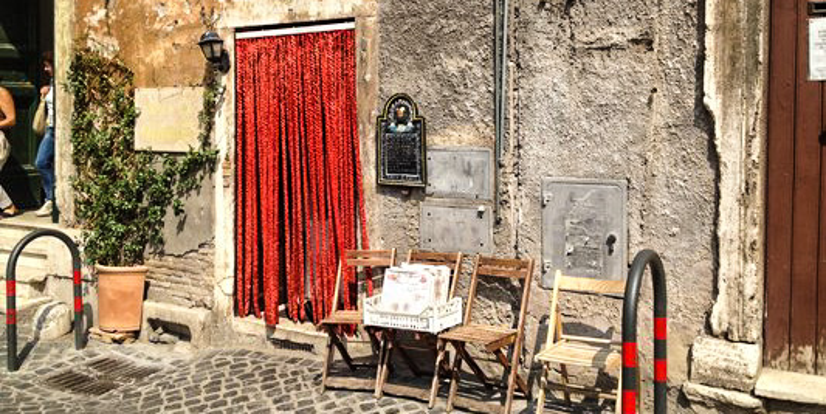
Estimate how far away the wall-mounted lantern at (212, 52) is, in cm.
705.9
